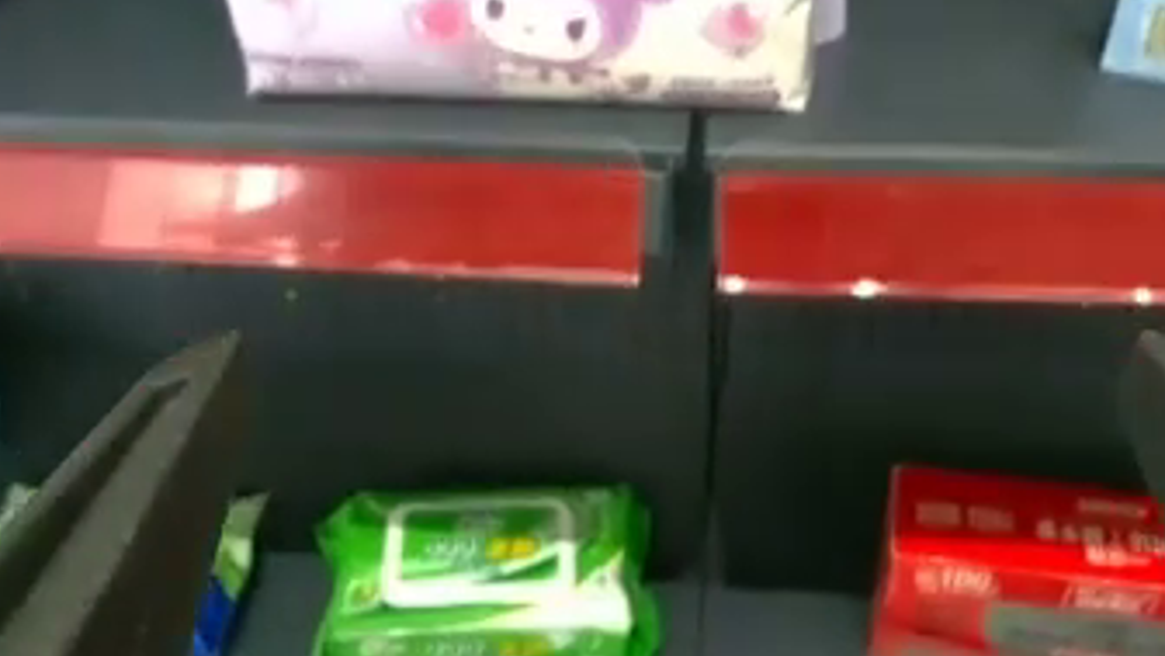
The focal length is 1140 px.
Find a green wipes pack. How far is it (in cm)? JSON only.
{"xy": [490, 581], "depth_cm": 70.9}
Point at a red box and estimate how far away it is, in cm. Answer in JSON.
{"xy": [1024, 574], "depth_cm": 61.0}
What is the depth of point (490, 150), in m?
0.395
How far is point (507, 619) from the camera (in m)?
0.689
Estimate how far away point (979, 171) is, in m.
0.370
